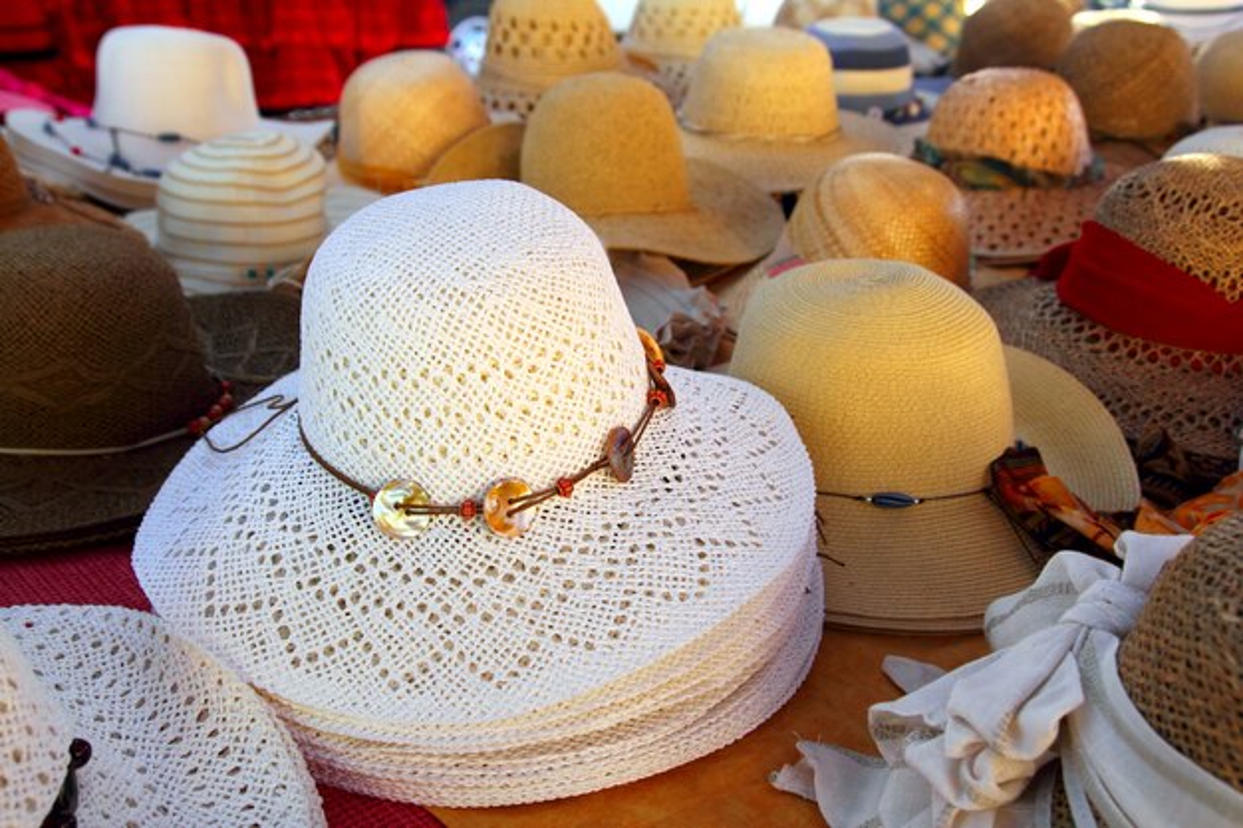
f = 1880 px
How wide is the woven straw hat near (469, 594) from the gripper's point of view?
[A] 0.082 meters
[B] 0.341 meters
[C] 0.167 meters
[B] 0.341 meters
How far away from the viewer does the woven straw hat near (469, 594) sit?
[A] 1.760 meters
[B] 1.018 meters
[B] 1.018 meters
distance camera the beige sun hat near (918, 435)
[A] 1.171 meters
[B] 2.766 meters
[C] 4.250 meters
[D] 1.800 meters
[A] 1.171 meters
